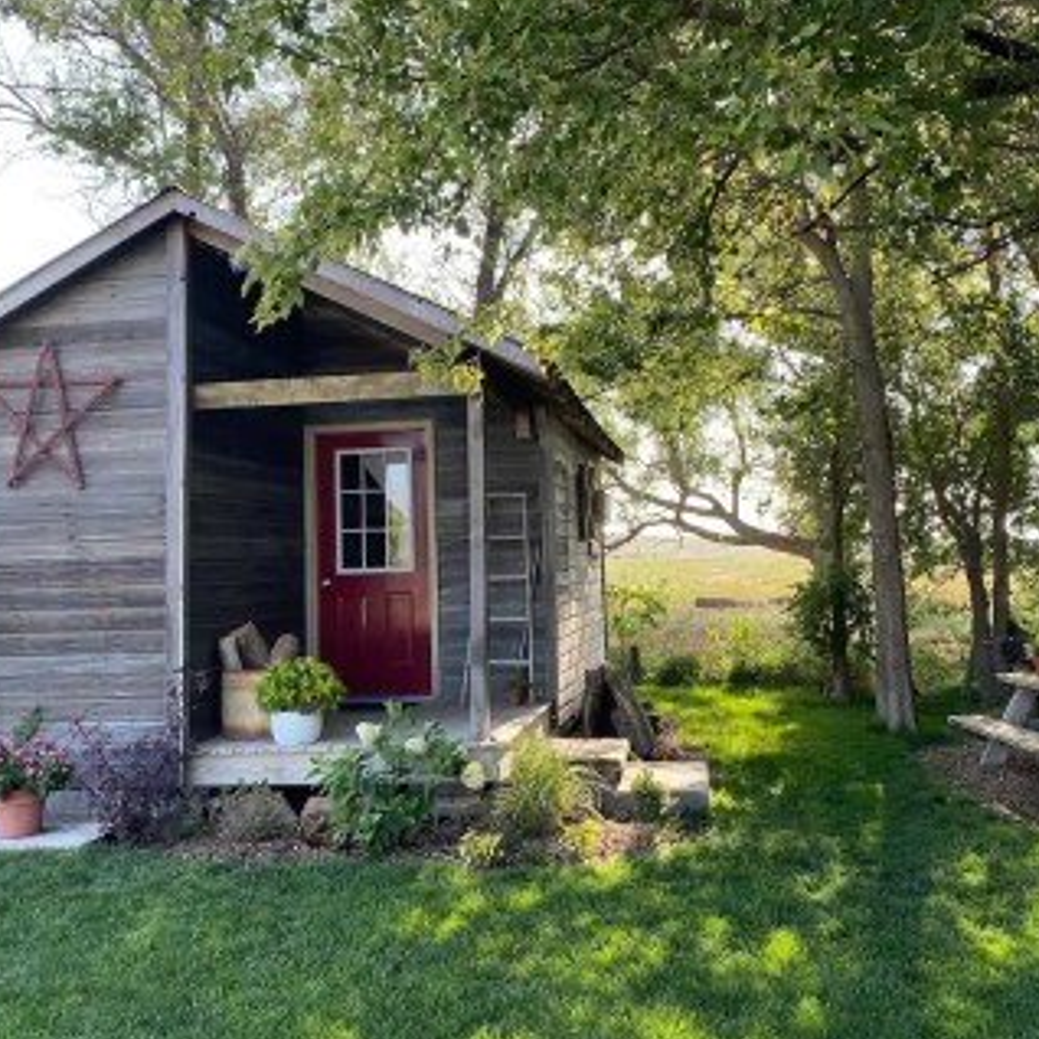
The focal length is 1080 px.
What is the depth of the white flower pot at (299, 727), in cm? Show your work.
Edges: (268, 726), (324, 726)
True size ~ 35.7 cm
Apparent size = 324 - 268 = 56 px
Depth = focal length * true size / apparent size = 1080 * 35.7 / 56 = 688.5 cm
